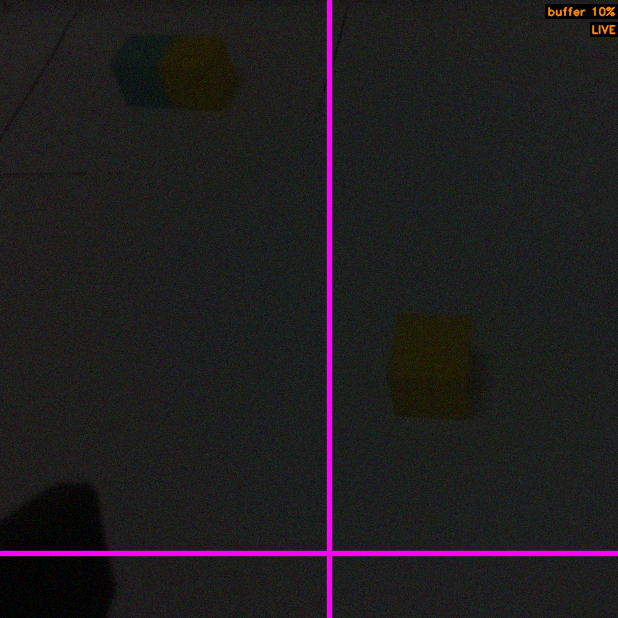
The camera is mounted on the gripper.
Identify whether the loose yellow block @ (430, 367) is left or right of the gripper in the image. right
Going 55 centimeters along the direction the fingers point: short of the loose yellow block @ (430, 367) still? No.
